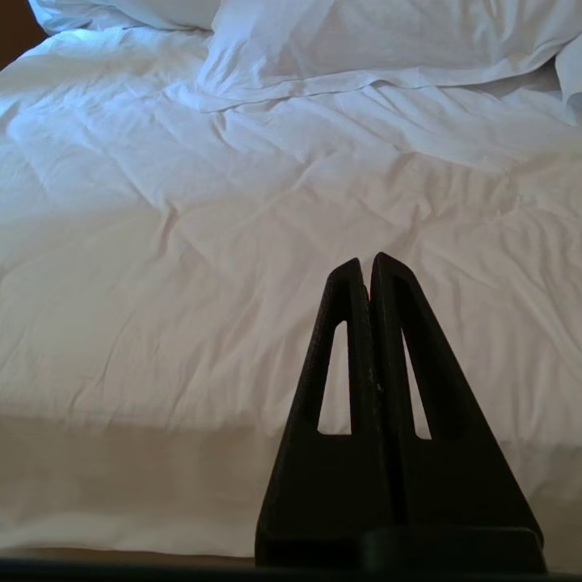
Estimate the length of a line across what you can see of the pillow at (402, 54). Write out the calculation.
True span ~ 60.6 cm
Endpoints: (208, 54), (553, 54)
Span in pixels = 553 - 208 = 345 px
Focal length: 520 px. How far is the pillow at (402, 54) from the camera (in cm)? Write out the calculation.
Distance = focal length * true span / span in pixels = 520 * 60.6 / 345 = 91.3 cm
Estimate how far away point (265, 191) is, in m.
0.70
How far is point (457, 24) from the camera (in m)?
0.89
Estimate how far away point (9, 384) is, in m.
0.51
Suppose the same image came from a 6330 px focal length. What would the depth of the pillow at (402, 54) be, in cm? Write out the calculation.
Distance = focal length * true span / span in pixels = 6330 * 60.6 / 345 = 1111.9 cm
